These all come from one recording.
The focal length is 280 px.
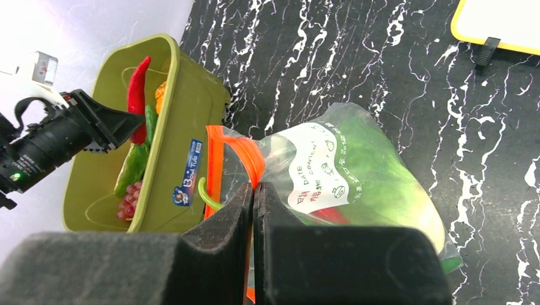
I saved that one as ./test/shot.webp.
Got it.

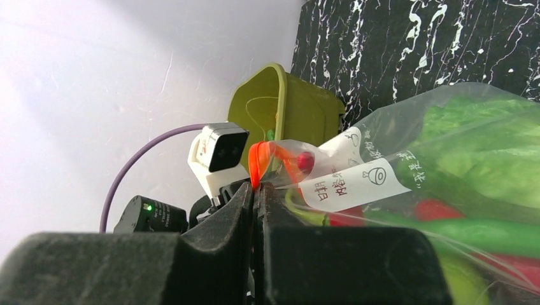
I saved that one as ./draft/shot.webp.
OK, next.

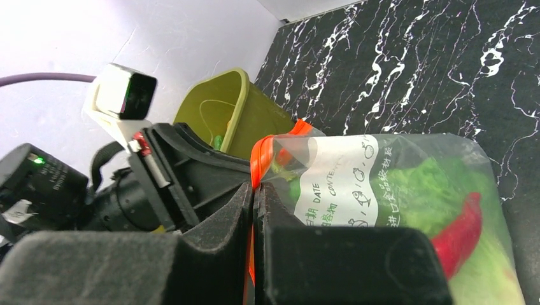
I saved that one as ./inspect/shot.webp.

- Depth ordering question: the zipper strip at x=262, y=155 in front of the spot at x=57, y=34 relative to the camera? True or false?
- true
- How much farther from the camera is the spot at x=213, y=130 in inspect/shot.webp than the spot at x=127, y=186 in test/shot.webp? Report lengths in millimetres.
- 166 millimetres
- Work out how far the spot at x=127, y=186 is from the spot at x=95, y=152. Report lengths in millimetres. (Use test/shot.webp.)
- 138 millimetres
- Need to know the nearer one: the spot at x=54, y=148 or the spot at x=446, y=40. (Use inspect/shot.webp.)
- the spot at x=446, y=40
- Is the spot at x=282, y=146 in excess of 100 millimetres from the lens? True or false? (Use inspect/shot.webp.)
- true
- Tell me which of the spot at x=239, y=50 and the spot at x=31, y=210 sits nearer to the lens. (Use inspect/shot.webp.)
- the spot at x=31, y=210
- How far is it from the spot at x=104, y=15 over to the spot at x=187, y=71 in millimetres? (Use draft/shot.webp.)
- 211 millimetres
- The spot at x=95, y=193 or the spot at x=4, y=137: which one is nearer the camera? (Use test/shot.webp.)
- the spot at x=4, y=137
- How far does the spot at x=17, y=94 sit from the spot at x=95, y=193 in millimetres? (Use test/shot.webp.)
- 243 millimetres
